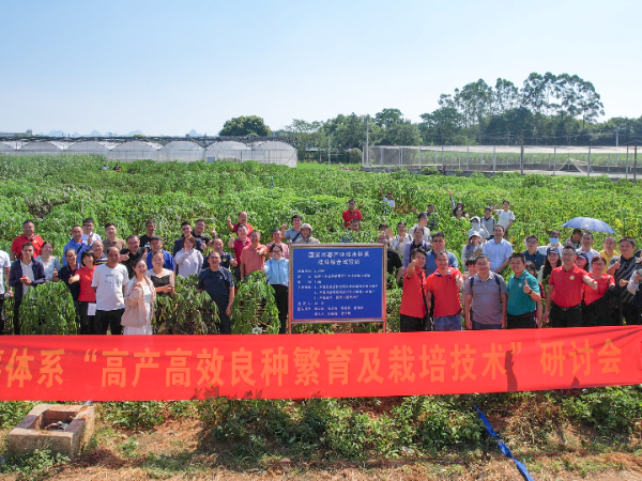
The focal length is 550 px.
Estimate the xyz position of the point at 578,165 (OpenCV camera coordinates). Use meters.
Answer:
(20.94, -6.14, 44.41)

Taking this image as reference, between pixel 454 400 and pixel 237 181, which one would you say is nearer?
pixel 454 400

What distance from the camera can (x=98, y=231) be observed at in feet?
33.6

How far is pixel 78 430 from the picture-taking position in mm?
5023

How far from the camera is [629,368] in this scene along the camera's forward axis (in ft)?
19.4

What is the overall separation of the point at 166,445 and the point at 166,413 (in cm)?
62

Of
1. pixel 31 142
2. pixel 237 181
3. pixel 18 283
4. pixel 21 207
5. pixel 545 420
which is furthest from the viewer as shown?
pixel 31 142

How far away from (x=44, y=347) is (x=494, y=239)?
21.0ft

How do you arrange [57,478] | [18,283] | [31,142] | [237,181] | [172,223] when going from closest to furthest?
[57,478] < [18,283] < [172,223] < [237,181] < [31,142]

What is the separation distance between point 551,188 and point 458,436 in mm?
21632

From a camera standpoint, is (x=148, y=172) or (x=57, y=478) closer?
(x=57, y=478)

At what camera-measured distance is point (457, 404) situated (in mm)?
5871

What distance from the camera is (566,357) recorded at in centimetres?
577

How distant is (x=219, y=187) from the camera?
25.0 meters

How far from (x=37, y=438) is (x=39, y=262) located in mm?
3253

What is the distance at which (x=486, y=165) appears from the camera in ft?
158

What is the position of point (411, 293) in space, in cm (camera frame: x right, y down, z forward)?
(108, 64, 655)

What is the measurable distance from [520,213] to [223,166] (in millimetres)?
27583

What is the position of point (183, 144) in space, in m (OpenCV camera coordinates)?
(-14.58, -10.16, 57.88)

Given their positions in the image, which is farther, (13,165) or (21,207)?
(13,165)

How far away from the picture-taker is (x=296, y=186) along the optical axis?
2588cm

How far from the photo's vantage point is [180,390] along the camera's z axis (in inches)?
213

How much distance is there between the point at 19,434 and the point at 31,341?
3.06 feet
